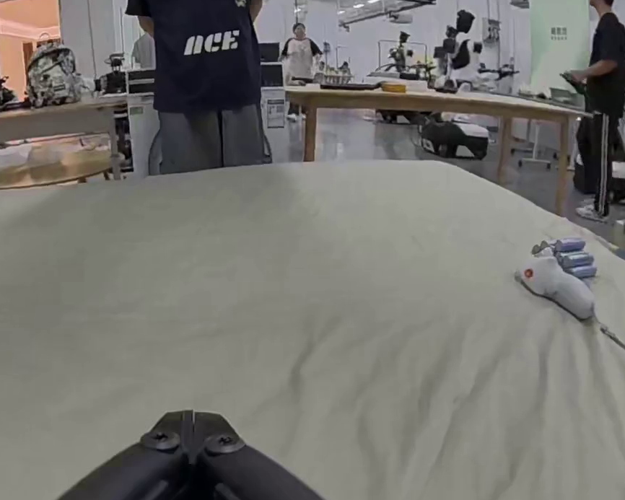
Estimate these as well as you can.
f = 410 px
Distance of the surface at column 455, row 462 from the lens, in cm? The camera is 27.8cm from the surface at column 455, row 462.
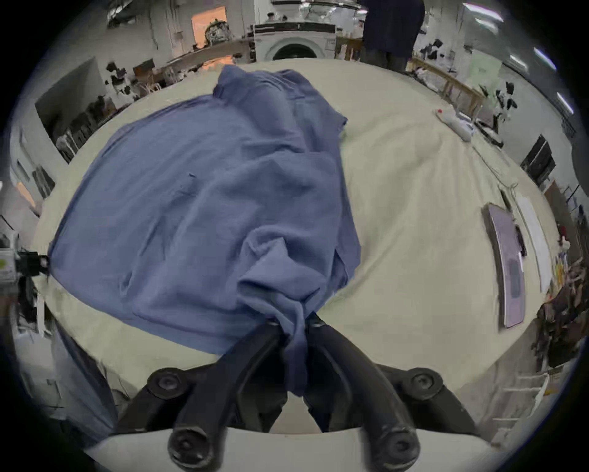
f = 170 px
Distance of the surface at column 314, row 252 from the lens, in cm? The camera is 16.8cm from the surface at column 314, row 252.
